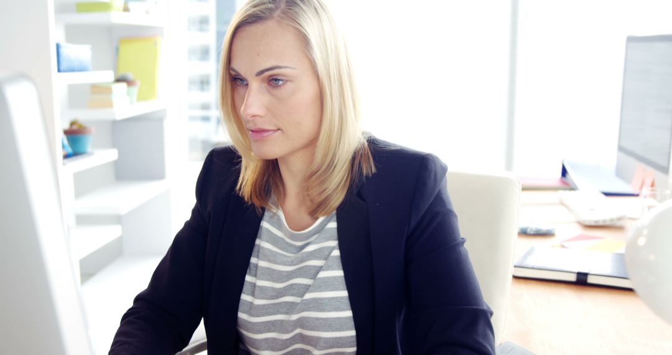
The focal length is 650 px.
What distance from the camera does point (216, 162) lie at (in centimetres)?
142

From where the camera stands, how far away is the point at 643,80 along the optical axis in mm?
2188

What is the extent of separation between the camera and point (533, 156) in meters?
4.05

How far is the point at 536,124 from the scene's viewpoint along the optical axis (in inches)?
159

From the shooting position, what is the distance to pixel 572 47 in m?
3.85

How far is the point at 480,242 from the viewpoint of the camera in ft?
4.50

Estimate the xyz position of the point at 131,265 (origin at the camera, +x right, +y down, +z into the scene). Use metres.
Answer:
(-0.84, 0.36, 2.67)

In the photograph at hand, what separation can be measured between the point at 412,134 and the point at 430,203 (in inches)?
118

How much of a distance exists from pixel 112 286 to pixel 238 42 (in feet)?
4.98

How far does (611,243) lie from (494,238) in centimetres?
57

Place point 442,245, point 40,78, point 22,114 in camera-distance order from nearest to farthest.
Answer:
point 22,114 < point 442,245 < point 40,78

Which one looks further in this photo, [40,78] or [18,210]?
[40,78]

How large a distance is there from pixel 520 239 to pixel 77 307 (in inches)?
63.8

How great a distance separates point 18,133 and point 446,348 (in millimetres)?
873

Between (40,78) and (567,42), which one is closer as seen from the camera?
(40,78)

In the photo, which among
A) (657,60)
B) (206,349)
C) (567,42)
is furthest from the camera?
(567,42)

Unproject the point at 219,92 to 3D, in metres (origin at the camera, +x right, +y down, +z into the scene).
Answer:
(-0.24, -0.17, 1.33)

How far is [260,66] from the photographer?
1176mm

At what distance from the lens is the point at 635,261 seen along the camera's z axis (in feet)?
1.18

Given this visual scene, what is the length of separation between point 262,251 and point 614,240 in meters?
1.04

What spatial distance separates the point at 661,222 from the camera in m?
0.35

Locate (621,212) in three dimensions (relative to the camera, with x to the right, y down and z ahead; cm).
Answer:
(86, 10, 196)

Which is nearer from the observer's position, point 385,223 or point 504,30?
point 385,223
